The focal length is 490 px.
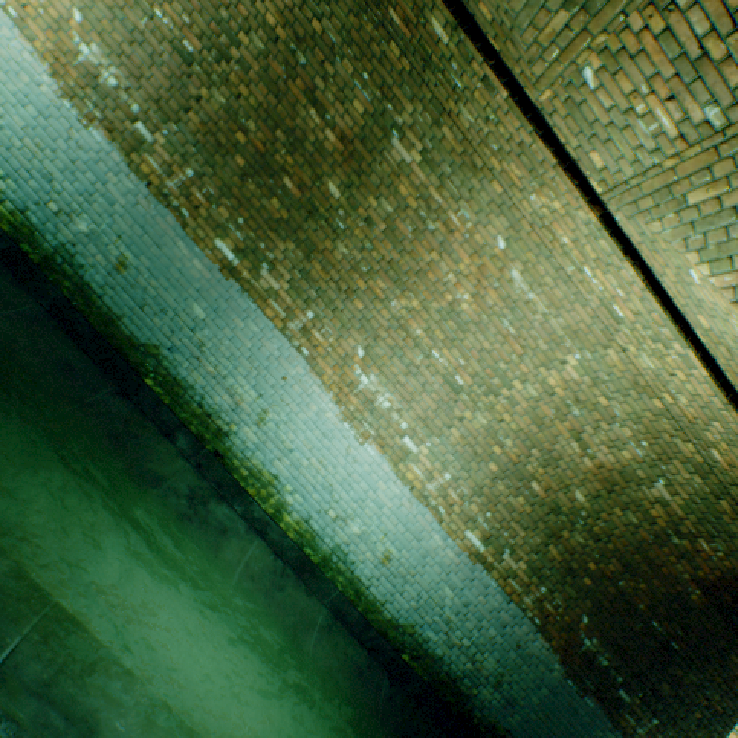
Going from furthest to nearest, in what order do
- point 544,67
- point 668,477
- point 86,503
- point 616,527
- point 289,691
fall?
1. point 616,527
2. point 668,477
3. point 289,691
4. point 86,503
5. point 544,67

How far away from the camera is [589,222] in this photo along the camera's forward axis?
4077 millimetres

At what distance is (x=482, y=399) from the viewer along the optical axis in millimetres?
6322

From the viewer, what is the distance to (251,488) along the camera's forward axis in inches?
242

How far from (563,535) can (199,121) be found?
7.05m

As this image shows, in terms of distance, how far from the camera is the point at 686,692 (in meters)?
7.08

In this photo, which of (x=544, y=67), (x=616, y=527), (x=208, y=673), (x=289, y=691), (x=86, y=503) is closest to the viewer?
(x=544, y=67)

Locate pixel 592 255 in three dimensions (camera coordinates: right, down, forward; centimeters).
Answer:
(192, -96, 433)

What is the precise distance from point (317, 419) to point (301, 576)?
2047 mm

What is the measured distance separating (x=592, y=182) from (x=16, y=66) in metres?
6.33

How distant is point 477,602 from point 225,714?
406 centimetres

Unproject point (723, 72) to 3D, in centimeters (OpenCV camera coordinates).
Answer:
(185, -154, 269)

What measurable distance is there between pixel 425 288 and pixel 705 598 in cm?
553

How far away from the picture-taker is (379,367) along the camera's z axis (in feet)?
20.8

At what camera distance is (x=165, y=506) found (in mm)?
5115

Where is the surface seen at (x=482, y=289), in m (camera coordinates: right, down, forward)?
(1.29, -0.90, 5.72)

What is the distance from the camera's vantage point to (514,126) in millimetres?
4015

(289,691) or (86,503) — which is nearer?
(86,503)

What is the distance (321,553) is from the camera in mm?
6318

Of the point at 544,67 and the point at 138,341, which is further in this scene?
the point at 138,341

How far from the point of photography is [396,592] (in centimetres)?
649

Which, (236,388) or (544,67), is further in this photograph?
(236,388)

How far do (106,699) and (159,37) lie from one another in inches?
256
